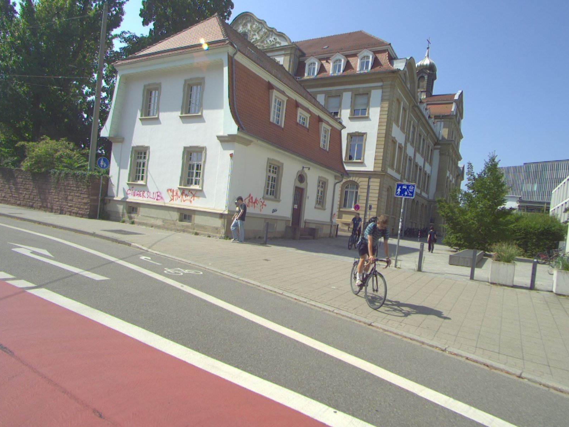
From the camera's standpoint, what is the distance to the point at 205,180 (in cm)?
1589

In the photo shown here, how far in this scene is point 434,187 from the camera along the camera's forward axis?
5494 centimetres

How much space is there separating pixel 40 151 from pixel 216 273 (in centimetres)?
1925

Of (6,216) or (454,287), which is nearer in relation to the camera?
(454,287)

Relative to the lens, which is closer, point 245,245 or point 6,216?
point 245,245

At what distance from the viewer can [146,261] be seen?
909cm

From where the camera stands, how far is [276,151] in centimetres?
1740

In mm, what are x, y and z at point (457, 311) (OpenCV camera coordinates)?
(3449, 1884, 6821)

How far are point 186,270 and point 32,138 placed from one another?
87.2 feet

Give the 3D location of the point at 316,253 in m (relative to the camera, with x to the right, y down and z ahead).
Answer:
(1.27, 1.50, 13.63)

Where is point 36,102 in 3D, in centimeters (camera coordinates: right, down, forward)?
(-1881, -808, 2773)

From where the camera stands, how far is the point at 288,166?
61.7ft

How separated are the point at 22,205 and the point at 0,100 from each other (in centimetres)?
812

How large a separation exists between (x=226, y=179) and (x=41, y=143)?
14774mm

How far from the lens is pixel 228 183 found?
15176 millimetres

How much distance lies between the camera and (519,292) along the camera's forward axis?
8969mm

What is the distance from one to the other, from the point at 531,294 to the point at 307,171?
1358 centimetres

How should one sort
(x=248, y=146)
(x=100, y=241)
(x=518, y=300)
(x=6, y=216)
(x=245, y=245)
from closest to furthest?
(x=518, y=300) < (x=100, y=241) < (x=245, y=245) < (x=248, y=146) < (x=6, y=216)

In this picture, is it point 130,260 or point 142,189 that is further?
point 142,189

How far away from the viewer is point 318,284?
8.15 metres

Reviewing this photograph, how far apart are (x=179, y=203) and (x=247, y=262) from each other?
7685 millimetres

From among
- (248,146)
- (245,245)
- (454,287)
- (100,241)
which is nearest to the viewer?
(454,287)

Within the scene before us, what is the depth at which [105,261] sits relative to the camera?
27.8 feet
